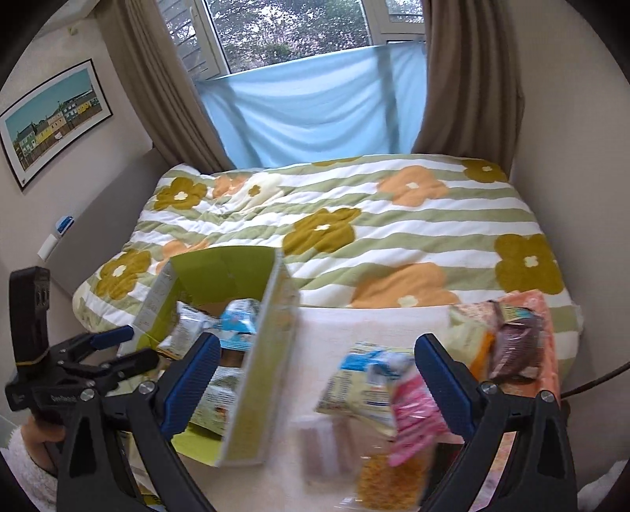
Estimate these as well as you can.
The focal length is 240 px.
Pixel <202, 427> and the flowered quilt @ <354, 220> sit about 74.0cm from each other.
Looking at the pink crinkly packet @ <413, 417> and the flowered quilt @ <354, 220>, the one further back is the flowered quilt.
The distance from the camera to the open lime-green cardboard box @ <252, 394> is 24.2cm.
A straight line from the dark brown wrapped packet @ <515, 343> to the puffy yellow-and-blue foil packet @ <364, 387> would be 20.8cm long.
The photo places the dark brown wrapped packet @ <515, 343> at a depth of 22.2cm.
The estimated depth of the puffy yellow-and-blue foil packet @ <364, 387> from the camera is 24.8cm.
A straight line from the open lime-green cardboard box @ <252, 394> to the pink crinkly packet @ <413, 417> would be 18.3cm long.
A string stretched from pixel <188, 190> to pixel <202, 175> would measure 14.5cm.
